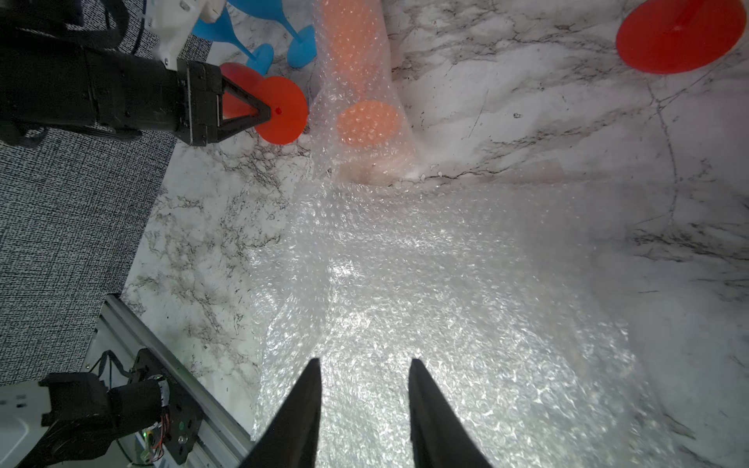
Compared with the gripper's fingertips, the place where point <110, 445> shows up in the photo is lower.
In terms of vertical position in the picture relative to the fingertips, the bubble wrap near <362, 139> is further up.
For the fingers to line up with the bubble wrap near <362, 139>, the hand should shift 0.4 centimetres left.
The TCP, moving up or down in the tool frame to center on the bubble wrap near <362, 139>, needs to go 4.3 centimetres up.
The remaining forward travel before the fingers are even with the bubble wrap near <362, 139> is 21.5 centimetres.
